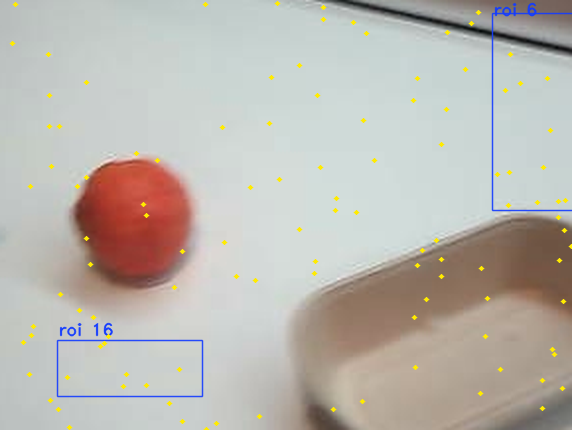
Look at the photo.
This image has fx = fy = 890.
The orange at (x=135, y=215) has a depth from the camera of 538 mm.
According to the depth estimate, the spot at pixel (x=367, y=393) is 500 mm from the camera.
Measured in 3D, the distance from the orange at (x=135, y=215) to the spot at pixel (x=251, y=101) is 208 mm.
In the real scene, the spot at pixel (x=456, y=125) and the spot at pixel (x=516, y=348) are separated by 210 mm, point to point.
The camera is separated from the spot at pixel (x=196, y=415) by 502 mm.
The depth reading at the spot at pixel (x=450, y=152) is 646 mm.
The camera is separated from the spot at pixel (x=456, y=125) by 669 mm.
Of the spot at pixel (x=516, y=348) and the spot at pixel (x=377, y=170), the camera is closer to the spot at pixel (x=516, y=348).
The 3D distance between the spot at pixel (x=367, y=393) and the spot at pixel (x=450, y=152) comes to 217 mm.
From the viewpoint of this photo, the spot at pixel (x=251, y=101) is 714 mm away.
